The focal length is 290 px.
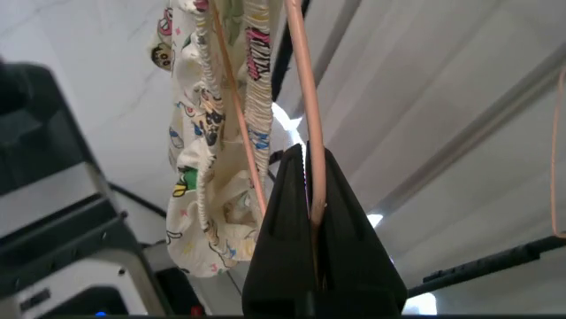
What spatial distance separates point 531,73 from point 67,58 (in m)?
1.766

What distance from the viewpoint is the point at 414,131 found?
0.954 meters

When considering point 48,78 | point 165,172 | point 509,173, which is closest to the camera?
point 48,78

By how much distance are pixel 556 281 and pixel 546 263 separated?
0.054m

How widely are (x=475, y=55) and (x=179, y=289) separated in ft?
3.331

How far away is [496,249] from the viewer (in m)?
0.849

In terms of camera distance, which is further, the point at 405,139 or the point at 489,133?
the point at 405,139

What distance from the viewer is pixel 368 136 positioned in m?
1.113

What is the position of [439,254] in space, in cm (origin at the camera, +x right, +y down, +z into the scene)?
(58.2, 34.8, 102.5)

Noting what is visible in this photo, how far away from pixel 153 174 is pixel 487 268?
3.679ft

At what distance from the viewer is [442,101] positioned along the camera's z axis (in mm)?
848

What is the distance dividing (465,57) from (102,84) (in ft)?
4.721

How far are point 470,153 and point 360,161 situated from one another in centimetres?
42.4

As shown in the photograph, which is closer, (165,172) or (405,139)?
(405,139)

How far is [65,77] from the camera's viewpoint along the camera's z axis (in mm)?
1281

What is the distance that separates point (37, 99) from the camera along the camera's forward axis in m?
0.392

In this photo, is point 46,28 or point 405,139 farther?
point 46,28

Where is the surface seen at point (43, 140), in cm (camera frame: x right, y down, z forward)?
(-31.2, -2.4, 37.1)

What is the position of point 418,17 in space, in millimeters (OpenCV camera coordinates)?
(401, -410, 815)

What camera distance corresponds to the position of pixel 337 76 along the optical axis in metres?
1.144

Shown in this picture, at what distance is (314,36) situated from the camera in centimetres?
116.5

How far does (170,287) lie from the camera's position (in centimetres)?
77.7

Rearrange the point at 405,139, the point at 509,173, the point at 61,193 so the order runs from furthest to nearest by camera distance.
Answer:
1. the point at 405,139
2. the point at 509,173
3. the point at 61,193
